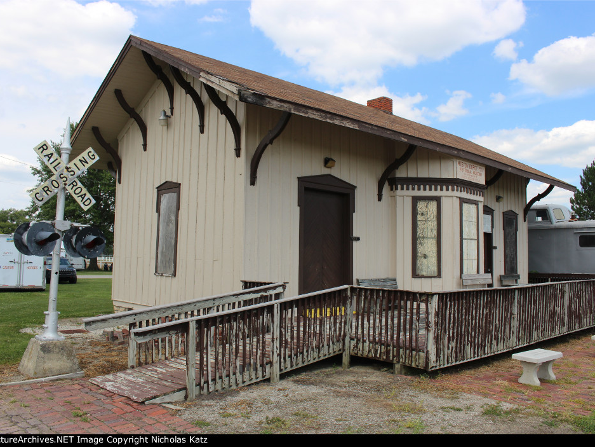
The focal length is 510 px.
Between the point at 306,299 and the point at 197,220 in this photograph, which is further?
the point at 197,220

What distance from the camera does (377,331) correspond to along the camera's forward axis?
7.18 m

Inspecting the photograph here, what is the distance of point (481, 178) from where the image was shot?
11.0m

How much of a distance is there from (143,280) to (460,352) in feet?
22.0

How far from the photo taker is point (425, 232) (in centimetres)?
1018

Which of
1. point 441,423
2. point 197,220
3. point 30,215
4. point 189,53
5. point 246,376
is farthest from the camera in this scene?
point 30,215

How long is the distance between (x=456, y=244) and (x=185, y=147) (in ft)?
18.4

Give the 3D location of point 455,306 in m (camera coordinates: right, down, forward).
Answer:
(2.04, 1.07, 6.54)

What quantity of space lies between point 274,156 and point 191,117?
6.86 ft

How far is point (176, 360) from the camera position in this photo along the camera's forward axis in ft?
20.6

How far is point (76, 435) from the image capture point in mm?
4110

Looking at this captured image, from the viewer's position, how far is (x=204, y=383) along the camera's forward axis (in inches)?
209

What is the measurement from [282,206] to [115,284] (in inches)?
209

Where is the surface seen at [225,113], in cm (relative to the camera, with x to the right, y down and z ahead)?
(-112, -172, 796)

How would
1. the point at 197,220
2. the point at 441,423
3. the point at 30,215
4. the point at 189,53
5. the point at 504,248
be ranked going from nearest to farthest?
1. the point at 441,423
2. the point at 197,220
3. the point at 189,53
4. the point at 504,248
5. the point at 30,215

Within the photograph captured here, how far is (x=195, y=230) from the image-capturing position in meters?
9.18

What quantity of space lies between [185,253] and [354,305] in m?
3.85

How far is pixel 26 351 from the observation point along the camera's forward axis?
620cm

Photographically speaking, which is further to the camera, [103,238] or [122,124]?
[122,124]

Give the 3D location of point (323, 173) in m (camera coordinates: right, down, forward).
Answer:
(0.48, -0.92, 9.25)

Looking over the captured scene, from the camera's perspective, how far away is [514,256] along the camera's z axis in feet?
46.7

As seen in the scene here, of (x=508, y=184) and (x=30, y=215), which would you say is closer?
(x=508, y=184)

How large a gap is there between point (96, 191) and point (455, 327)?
1672 inches
